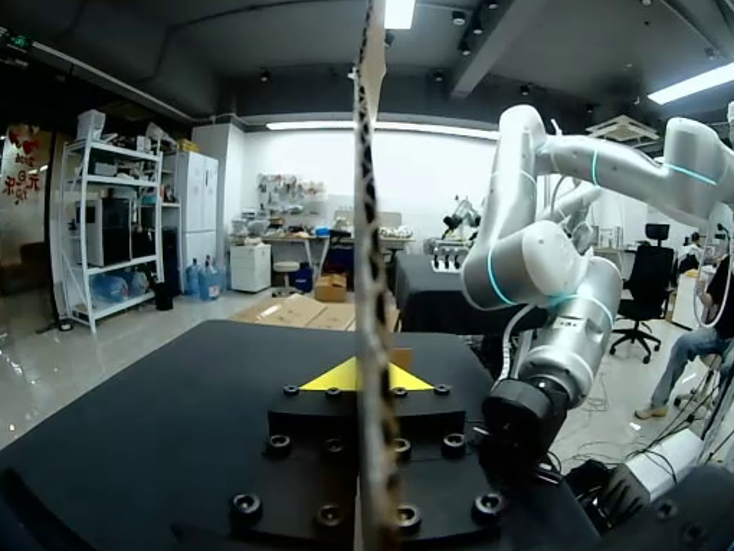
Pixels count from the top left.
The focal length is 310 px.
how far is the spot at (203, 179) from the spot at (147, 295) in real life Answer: About 187.2 cm
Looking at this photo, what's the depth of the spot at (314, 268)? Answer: About 441.1 cm
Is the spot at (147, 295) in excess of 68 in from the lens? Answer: Yes
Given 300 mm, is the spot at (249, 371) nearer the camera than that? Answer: No
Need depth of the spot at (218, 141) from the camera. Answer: About 412.2 cm
